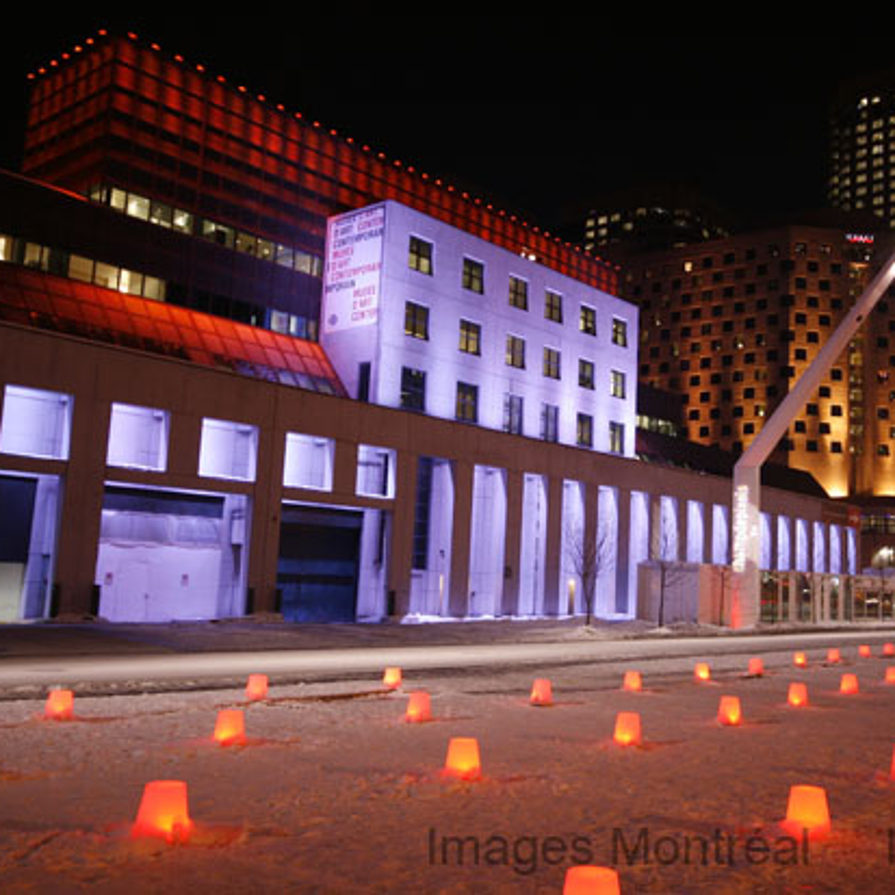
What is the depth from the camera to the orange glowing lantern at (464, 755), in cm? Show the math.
Edges: (463, 736), (463, 780)
Physical span across the line of sight: about 38.4 cm
Span in pixels = 780 - 736 = 44 px
Focal length: about 980 px
Distance from the camera = focal length * physical span / span in pixels = 980 * 38.4 / 44 = 855.3 cm
